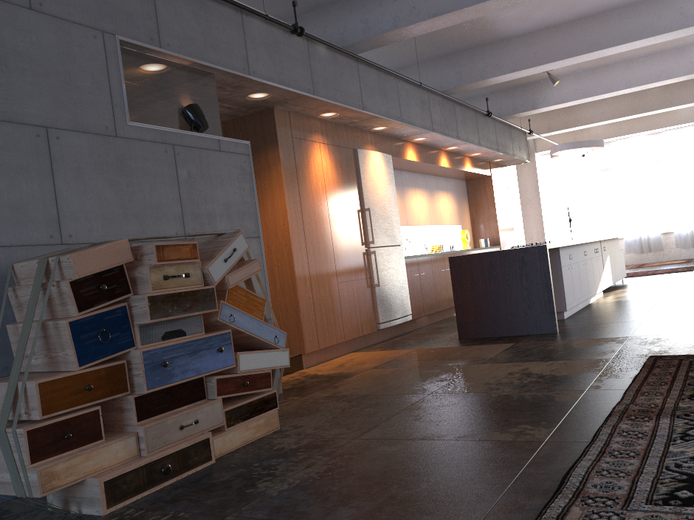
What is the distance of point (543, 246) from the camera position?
694cm

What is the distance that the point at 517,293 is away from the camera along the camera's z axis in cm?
711

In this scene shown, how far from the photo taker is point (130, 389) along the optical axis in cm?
345

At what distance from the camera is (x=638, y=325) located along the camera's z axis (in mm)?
6641

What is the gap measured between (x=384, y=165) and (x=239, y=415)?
5.31 metres

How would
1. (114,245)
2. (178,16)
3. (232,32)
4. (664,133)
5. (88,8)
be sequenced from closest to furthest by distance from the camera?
(114,245) → (88,8) → (178,16) → (232,32) → (664,133)

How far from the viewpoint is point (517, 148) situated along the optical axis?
12.8m

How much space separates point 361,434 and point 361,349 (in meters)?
3.89

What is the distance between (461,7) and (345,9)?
1.38 m

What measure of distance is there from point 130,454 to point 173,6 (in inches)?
131

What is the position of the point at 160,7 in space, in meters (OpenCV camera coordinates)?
(-1.36, -1.84, 4.88)

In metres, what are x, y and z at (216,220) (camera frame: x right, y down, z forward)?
(-1.00, -0.31, 5.12)

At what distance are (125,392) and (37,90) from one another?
1.88 m

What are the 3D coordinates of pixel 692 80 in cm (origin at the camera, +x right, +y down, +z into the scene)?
(714, -372, 1320)

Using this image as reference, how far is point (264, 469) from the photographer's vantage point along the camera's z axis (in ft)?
11.1

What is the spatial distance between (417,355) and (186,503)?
153 inches

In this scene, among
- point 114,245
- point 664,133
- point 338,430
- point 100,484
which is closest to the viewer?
point 100,484

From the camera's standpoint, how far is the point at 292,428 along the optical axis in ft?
13.8

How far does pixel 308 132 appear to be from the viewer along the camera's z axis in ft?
23.9

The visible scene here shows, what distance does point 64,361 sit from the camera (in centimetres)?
319

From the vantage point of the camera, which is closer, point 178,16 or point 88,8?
point 88,8

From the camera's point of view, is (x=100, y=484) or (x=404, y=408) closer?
(x=100, y=484)

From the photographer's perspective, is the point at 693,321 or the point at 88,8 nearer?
the point at 88,8
